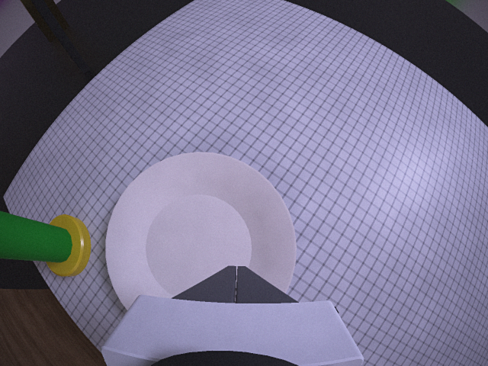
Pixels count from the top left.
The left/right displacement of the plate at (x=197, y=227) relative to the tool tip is 5.1 cm to the left.
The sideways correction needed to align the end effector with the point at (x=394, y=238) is 20.3 cm to the right.
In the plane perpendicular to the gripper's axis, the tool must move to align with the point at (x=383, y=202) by 19.2 cm to the right and 1.6 cm up.
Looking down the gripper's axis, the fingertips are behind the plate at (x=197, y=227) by 13.9 cm.
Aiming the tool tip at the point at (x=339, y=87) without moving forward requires 16.0 cm to the right and 19.0 cm up.
